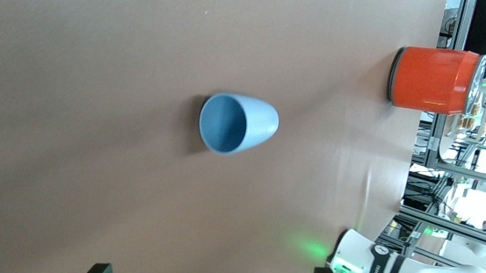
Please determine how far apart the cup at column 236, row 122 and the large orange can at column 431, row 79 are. approx 69.8 cm
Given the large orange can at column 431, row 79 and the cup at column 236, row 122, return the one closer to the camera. The cup.
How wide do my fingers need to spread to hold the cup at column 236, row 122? Around 7.0 cm across.
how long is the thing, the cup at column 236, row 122 Roughly 11.4 cm at its longest.
